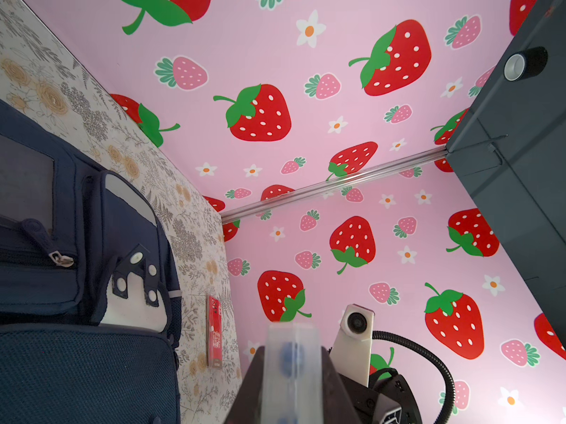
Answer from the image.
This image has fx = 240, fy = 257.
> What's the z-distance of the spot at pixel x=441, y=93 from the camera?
Measured from the camera, the spot at pixel x=441, y=93 is 72.0 cm away.
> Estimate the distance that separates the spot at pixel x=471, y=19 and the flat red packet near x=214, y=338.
Straight-line distance, the spot at pixel x=471, y=19 to the flat red packet near x=214, y=338: 94.2 cm.
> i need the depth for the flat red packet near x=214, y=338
The camera sees the flat red packet near x=214, y=338 at a depth of 59.6 cm.
